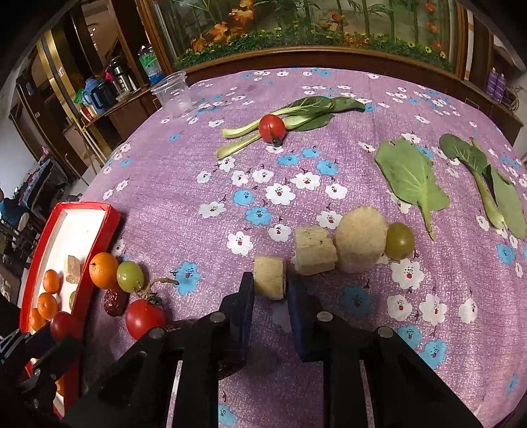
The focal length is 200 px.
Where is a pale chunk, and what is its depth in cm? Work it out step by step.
Pixel: (269, 278)
Edges: (268, 299), (270, 255)
Size in the image = sqrt((270 - 268)^2 + (299 - 255)^2) = 44 px
Actual size ≈ 2.6 cm
Distance from the camera = focal length * actual size / size in the image = 200 * 2.6 / 44 = 11.8 cm
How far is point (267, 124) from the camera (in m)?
0.203
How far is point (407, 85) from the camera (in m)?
0.294
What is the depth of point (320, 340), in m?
0.070
